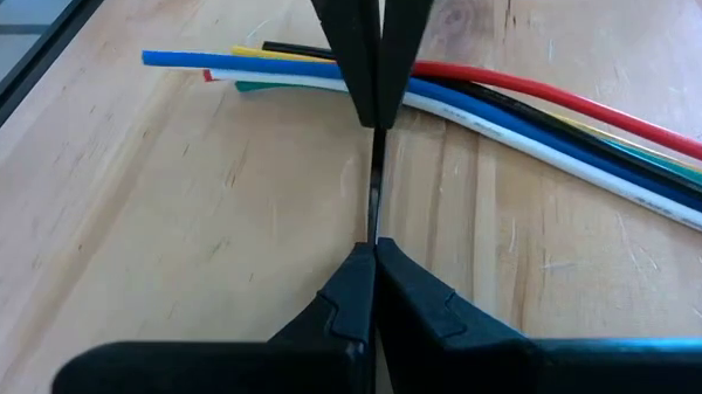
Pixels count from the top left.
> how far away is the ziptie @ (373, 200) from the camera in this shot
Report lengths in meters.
0.11
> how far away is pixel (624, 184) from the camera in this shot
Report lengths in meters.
0.11
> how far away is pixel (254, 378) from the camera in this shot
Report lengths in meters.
0.03
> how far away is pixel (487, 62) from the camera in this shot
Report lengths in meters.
0.15
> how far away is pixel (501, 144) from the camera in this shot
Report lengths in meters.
0.12
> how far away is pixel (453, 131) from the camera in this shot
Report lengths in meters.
0.13
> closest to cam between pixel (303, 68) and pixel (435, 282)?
pixel (435, 282)
